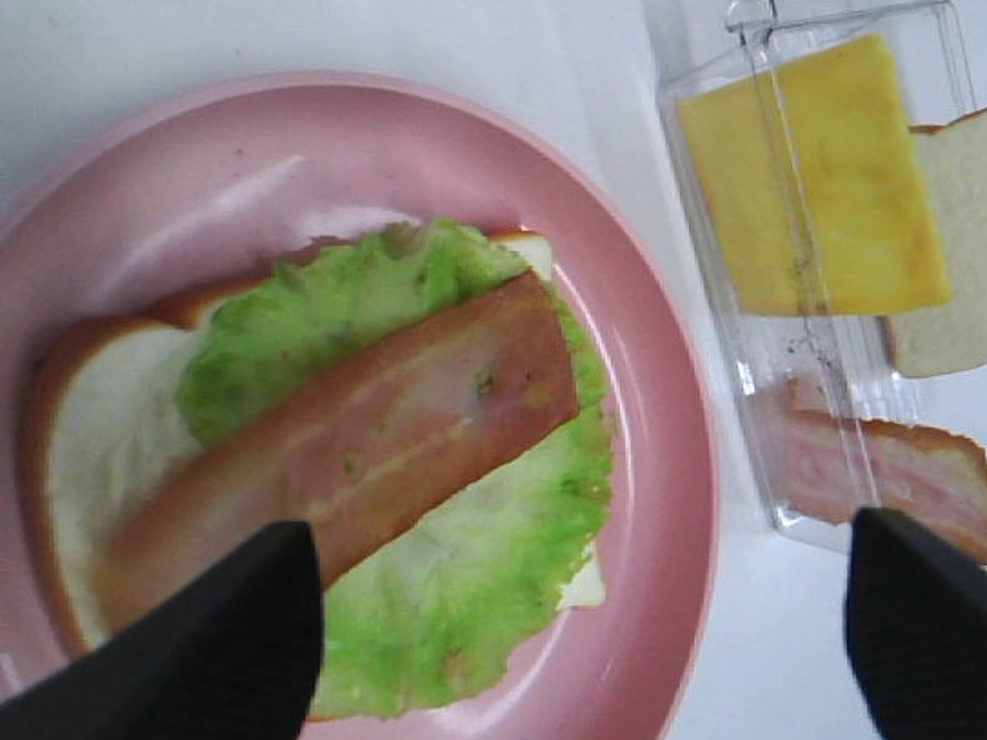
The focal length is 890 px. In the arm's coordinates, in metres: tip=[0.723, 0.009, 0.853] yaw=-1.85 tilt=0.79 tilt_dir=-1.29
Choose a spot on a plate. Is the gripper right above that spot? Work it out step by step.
Plate: pixel (220, 180)
Where the gripper would land: (292, 497)
Gap right in the picture ≈ -0.006 m
Gap up in the picture ≈ 0.069 m
Picture right, in the arm's axes = (cos(yaw), sin(yaw)) = (cos(-1.85), sin(-1.85)) = (-0.276, -0.961)
Picture up, in the arm's axes = (-sin(yaw), cos(yaw)) = (0.961, -0.276)
Move = gap right × picture right + gap up × picture up = -0.006 × (-0.276, -0.961) + 0.069 × (0.961, -0.276) = (0.068, -0.013) m
Goal = tip + move = (0.723, 0.009) + (0.068, -0.013) = (0.791, -0.004) m
Length of the move = √(0.068² + (-0.013)²) = 0.069 m
Lined up (within 0.02 m)? 0.069 ≥ 0.02, so no
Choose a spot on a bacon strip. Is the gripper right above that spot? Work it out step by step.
Bacon strip: pixel (382, 437)
Where the gripper would land: (292, 497)
Gap right in the picture ≈ 0.021 m
Gap up in the picture ≈ 0.011 m
Picture right, in the arm's axes = (cos(yaw), sin(yaw)) = (cos(-1.85), sin(-1.85)) = (-0.276, -0.961)
Picture up, in the arm's axes = (-sin(yaw), cos(yaw)) = (0.961, -0.276)
Move = gap right × picture right + gap up × picture up = 0.021 × (-0.276, -0.961) + 0.011 × (0.961, -0.276) = (0.005, -0.023) m
Goal = tip + move = (0.723, 0.009) + (0.005, -0.023) = (0.728, -0.014) m
Length of the move = √(0.005² + (-0.023)²) = 0.024 m
Lined up (within 0.02 m)? 0.024 ≥ 0.02, so no
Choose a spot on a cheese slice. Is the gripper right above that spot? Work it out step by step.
Cheese slice: pixel (869, 259)
Where the gripper would land: (292, 497)
Gap right in the picture ≈ 0.166 m
Gap up in the picture ≈ 0.061 m
Picture right, in the arm's axes = (cos(yaw), sin(yaw)) = (cos(-1.85), sin(-1.85)) = (-0.276, -0.961)
Picture up, in the arm's axes = (-sin(yaw), cos(yaw)) = (0.961, -0.276)
Move = gap right × picture right + gap up × picture up = 0.166 × (-0.276, -0.961) + 0.061 × (0.961, -0.276) = (0.013, -0.176) m
Goal = tip + move = (0.723, 0.009) + (0.013, -0.176) = (0.736, -0.167) m
Length of the move = √(0.013² + (-0.176)²) = 0.176 m
Lined up (within 0.02 m)? 0.176 ≥ 0.02, so no
